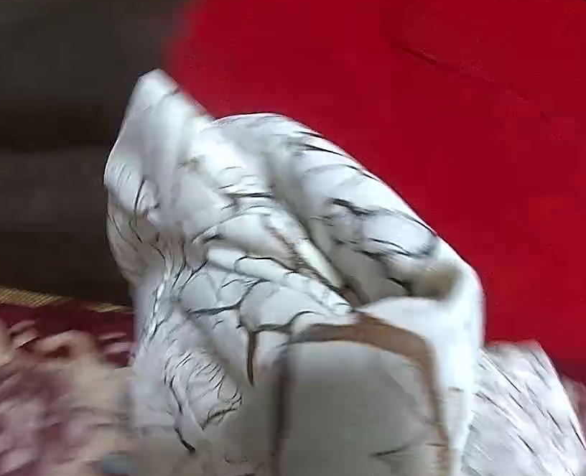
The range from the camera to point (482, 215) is 46.4 centimeters.
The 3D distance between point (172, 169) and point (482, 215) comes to 40.6 centimeters.
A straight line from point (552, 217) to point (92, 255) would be 52.4 centimeters long.
